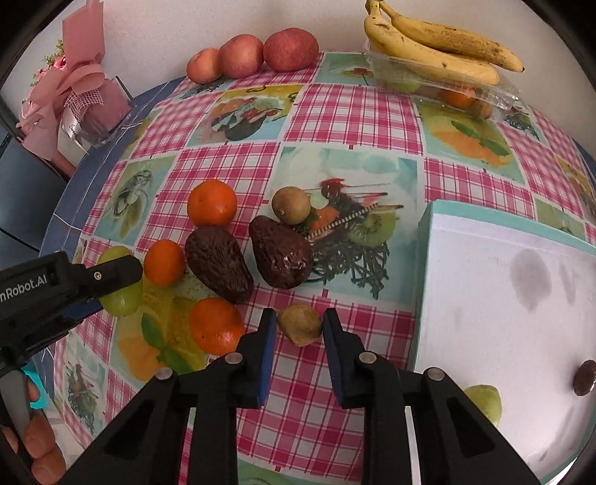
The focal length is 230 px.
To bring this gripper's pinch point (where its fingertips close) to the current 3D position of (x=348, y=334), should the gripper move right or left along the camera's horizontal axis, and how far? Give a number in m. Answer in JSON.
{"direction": "right", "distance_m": 0.021}

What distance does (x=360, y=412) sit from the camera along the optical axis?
112 mm

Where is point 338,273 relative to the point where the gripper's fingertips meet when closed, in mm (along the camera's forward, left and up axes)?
(15, -25, 26)

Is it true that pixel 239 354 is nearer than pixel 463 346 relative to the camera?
Yes

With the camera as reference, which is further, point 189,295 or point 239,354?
point 189,295

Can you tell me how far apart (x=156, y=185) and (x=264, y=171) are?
5.16 inches

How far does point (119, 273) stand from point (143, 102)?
499 mm

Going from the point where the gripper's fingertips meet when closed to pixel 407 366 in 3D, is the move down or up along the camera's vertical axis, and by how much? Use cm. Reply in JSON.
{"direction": "down", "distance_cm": 2.5}

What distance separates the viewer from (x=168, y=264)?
0.14 m

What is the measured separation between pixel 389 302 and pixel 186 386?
0.12 metres

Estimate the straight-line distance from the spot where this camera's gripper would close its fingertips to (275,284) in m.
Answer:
0.02

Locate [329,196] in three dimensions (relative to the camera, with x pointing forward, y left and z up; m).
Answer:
(0.164, -0.024, 0.044)

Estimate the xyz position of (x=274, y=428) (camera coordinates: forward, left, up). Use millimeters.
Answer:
(117, 15, -110)

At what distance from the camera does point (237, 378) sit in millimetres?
68

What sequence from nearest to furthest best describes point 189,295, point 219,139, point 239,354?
1. point 239,354
2. point 189,295
3. point 219,139

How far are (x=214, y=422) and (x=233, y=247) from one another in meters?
0.11

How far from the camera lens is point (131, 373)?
14.5 cm

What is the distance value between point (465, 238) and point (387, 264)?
0.06 meters

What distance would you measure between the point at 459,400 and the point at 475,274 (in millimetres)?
106

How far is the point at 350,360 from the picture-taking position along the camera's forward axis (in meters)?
0.08

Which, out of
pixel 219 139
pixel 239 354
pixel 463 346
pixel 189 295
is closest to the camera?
pixel 239 354

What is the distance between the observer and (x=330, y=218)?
15.8cm

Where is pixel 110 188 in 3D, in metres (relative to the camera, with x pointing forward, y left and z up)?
(0.241, 0.274, 0.100)

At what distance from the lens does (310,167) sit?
173 mm

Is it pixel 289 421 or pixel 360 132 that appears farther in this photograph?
pixel 360 132

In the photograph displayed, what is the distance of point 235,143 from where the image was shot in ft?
0.66

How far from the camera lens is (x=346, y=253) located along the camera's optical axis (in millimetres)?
148
